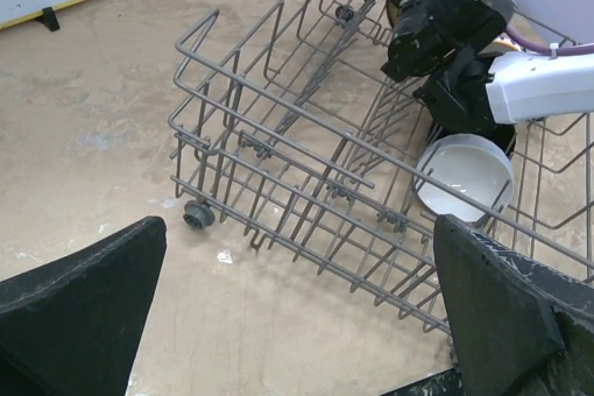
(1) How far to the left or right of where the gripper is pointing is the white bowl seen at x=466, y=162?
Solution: 0.177 metres to the right
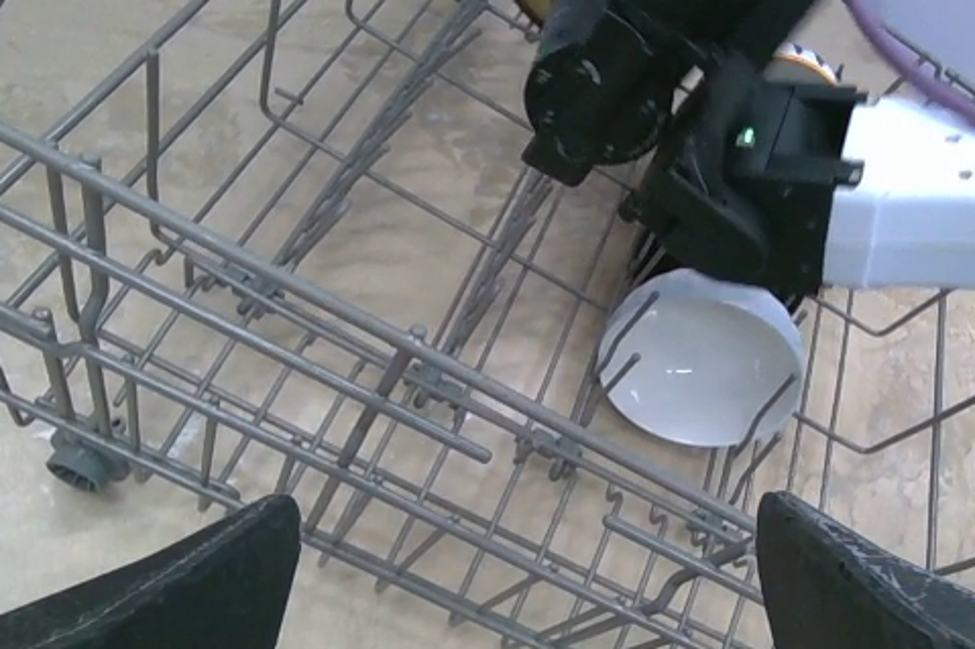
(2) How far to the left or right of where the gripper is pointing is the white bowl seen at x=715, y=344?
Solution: 0.093 metres to the right
